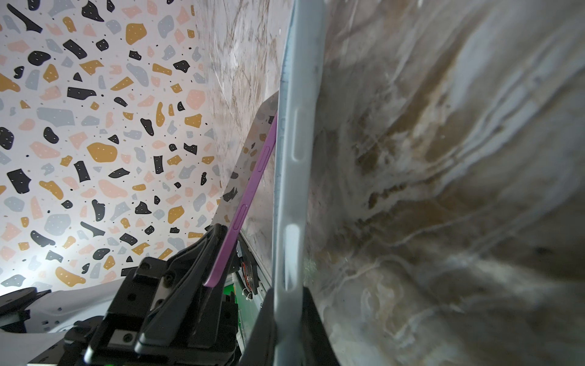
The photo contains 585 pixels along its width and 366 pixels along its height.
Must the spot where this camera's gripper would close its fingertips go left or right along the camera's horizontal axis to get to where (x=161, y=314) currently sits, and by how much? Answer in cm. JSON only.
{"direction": "left", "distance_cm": 8.4}

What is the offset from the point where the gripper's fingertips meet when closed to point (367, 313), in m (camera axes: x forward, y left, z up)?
(0.027, -0.048, -0.023)

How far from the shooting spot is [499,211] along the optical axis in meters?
0.061

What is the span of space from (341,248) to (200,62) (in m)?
0.713

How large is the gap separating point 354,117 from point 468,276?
76mm

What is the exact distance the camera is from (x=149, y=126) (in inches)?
24.31

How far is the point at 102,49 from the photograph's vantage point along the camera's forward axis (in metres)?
0.547

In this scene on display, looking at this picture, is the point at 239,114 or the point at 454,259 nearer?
the point at 454,259

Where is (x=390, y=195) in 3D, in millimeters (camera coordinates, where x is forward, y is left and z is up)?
(94, -47, -6)

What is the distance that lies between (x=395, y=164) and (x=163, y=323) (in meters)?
0.170

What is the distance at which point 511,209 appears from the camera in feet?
0.191

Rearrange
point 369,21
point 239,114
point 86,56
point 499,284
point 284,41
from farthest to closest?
point 86,56 > point 239,114 > point 284,41 > point 369,21 > point 499,284

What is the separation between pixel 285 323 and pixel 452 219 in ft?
0.224

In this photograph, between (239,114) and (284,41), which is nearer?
(284,41)

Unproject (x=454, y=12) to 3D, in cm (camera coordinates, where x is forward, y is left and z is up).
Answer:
(6.3, -5.1, 4.8)

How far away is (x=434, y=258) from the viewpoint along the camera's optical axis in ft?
0.263

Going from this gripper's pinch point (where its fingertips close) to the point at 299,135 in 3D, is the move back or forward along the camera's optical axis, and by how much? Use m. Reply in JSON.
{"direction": "back", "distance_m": 0.024}

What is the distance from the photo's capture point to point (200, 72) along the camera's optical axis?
2.128 feet

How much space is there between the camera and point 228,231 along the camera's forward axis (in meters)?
0.143

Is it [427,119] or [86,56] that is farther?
[86,56]

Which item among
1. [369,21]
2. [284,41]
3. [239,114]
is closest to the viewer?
[369,21]

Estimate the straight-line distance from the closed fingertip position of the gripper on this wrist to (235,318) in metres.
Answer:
0.130

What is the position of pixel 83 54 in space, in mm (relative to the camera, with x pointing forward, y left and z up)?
(534, 535, 310)

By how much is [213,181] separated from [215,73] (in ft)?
1.238

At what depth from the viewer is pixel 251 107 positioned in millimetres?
251

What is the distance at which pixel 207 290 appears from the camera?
14.8 cm

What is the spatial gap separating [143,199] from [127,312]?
1.956 ft
